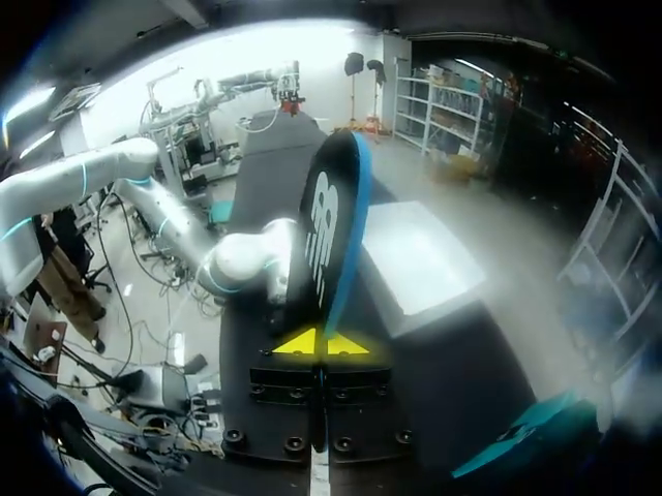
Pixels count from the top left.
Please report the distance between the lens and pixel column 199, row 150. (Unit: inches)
roughly 109.1 in
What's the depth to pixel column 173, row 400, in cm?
roughly 67.3 cm
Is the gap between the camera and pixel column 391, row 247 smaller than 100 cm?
yes
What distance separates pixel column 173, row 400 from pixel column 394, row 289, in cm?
roughly 111.5 cm
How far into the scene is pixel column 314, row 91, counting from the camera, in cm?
roughly 346.7 cm
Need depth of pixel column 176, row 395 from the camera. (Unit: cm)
roughly 71.8 cm
